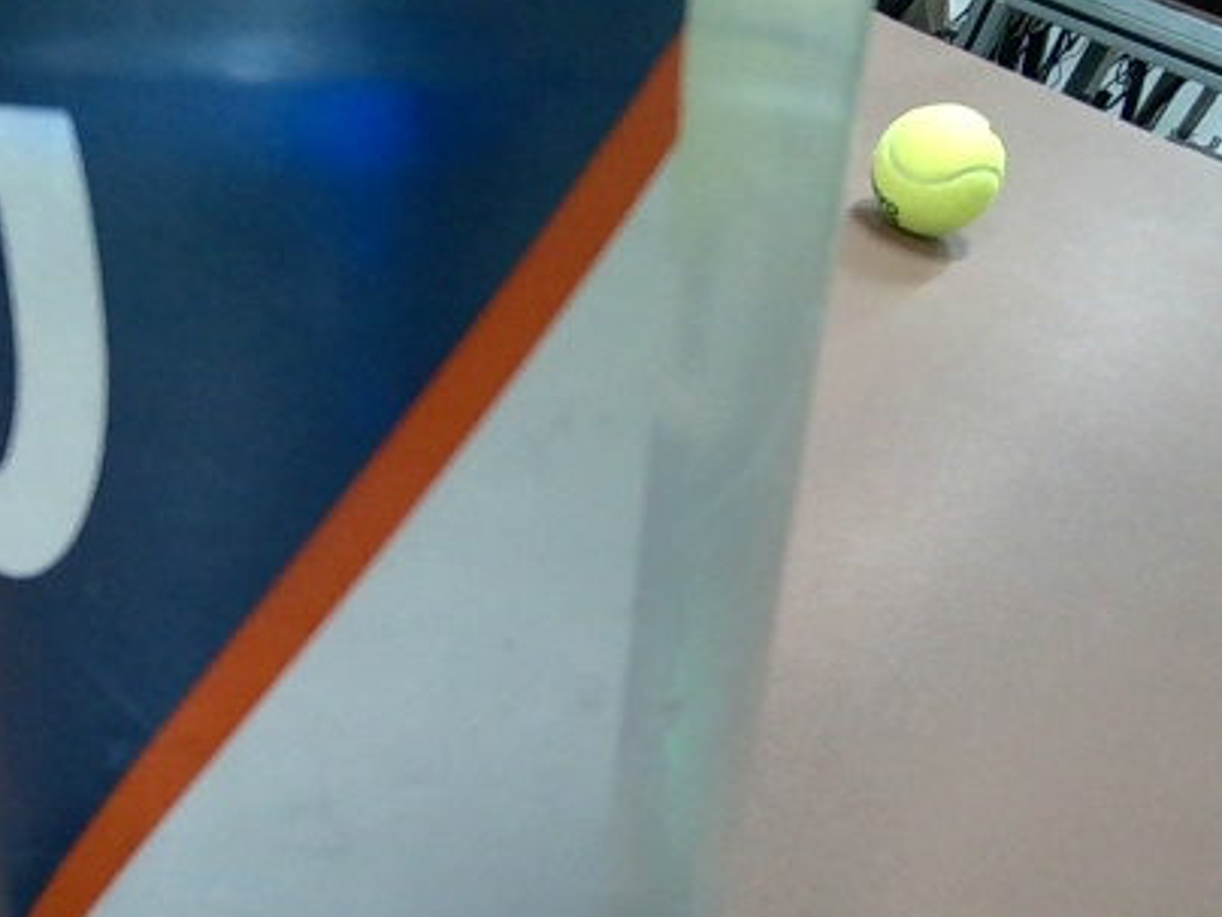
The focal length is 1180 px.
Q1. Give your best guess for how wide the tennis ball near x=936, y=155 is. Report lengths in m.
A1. 0.064 meters, roughly.

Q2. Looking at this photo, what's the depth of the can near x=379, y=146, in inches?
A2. I'd say 2.6 inches.

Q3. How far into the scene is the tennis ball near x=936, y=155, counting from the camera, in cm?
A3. 60.1 centimeters or so.

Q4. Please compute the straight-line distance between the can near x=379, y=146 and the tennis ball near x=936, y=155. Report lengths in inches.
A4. About 24.3 inches.

